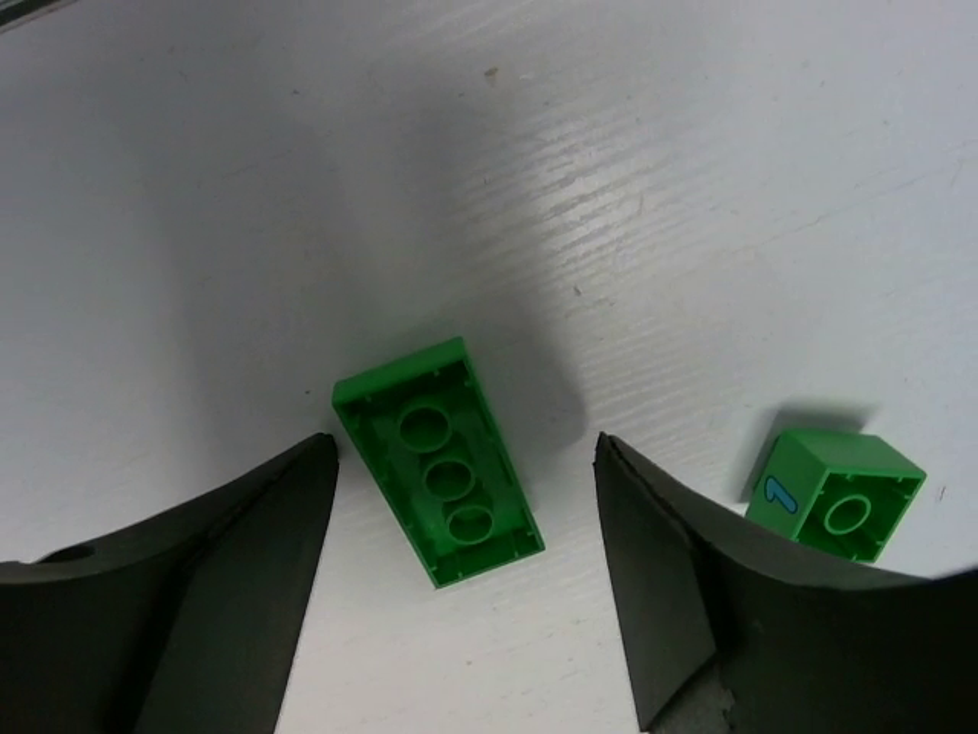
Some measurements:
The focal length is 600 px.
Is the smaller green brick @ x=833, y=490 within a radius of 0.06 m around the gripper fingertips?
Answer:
No.
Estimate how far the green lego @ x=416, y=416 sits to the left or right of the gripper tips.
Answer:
Left 11 mm.
